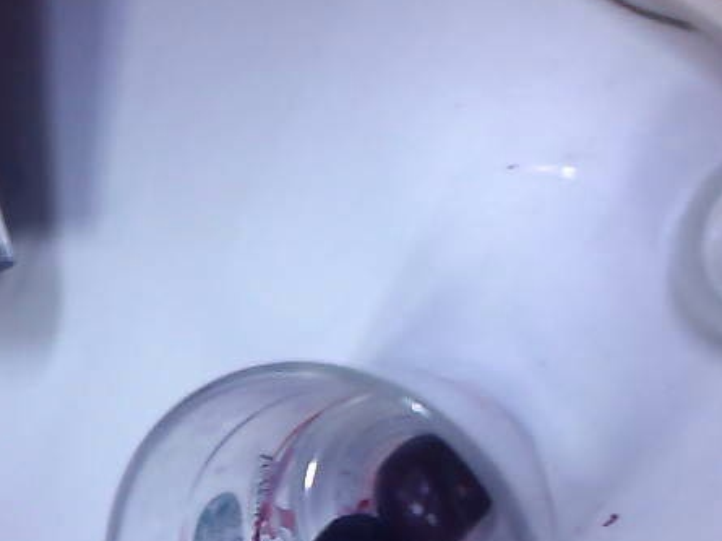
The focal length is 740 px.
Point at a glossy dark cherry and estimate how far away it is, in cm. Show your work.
Location: (429, 496)
Edges: (391, 455), (463, 535)
Span in the image = sqrt((463 - 391)^2 + (535 - 455)^2) = 108 px
Physical span: about 2.5 cm
Distance = focal length * physical span / span in the image = 740 * 2.5 / 108 = 17.1 cm
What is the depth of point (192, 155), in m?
0.234
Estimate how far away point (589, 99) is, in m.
0.191
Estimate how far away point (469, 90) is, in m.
0.202
